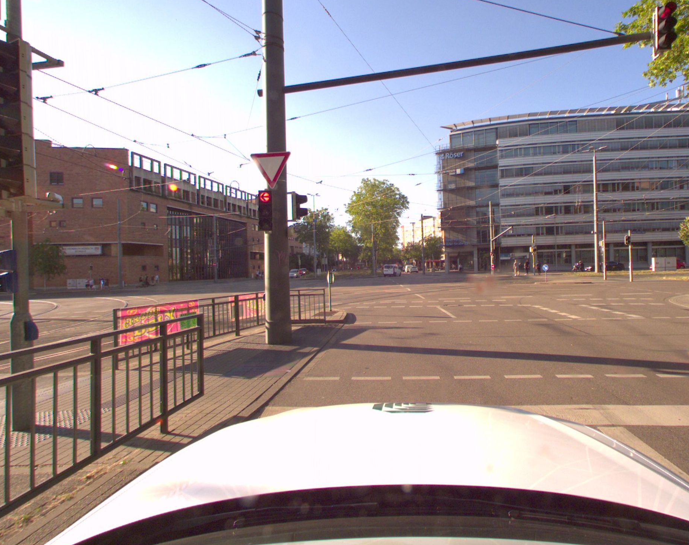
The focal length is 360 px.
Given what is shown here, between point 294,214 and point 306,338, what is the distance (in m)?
2.67

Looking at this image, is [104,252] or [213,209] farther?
[213,209]

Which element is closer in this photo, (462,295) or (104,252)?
(462,295)

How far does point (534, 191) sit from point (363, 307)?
172ft

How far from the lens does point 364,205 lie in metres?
67.5

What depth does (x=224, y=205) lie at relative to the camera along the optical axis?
272 ft

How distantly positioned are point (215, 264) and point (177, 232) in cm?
970

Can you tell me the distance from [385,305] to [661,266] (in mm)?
39417

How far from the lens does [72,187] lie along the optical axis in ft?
192

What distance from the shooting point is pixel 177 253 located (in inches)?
2654

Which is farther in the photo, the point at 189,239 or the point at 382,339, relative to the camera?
the point at 189,239

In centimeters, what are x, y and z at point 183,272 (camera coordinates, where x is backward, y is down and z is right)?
(-6815, -13, -2717)

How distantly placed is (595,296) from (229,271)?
7070 centimetres

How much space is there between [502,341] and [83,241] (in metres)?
65.6

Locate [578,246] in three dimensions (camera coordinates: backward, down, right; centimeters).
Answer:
(-5397, -412, 3838)

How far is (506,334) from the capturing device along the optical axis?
7.59m

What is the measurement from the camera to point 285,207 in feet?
25.9

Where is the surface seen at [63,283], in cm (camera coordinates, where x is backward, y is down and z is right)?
(-5865, 151, -3931)

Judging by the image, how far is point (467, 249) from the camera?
60.5 meters

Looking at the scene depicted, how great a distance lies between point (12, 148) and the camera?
349cm

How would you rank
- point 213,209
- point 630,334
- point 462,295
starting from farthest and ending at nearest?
point 213,209
point 462,295
point 630,334

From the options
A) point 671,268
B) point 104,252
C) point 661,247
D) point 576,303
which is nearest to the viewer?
point 576,303

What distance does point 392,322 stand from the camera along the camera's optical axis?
32.9ft
